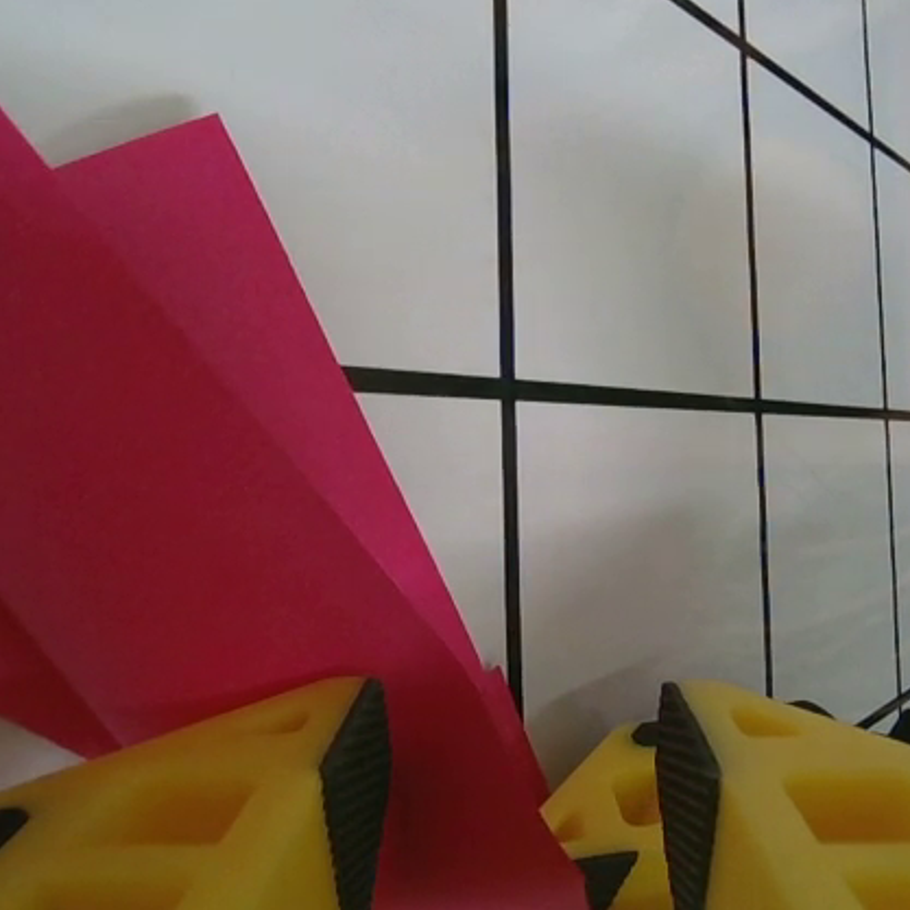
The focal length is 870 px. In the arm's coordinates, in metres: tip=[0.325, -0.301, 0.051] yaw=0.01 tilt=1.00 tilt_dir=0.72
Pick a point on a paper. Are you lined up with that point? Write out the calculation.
Paper: at (62, 376)
Spot straight below the gripper: (400, 694)
Error right in the picture ≈ -0.036 m
Error up in the picture ≈ 0.037 m
Picture right, in the arm's axes = (cos(yaw), sin(yaw)) = (cos(0.01), sin(0.01)) = (1.000, 0.010)
Picture up, in the arm's axes = (-sin(yaw), cos(yaw)) = (-0.010, 1.000)
Move = error right × picture right + error up × picture up = -0.036 × (1.000, 0.010) + 0.037 × (-0.010, 1.000) = (-0.036, 0.037) m
Goal = tip + move = (0.325, -0.301) + (-0.036, 0.037) = (0.289, -0.264) m
Distance to move = √((-0.036)² + 0.037²) = 0.052 m
Lined up (within 0.02 m)? 0.052 ≥ 0.02, so no
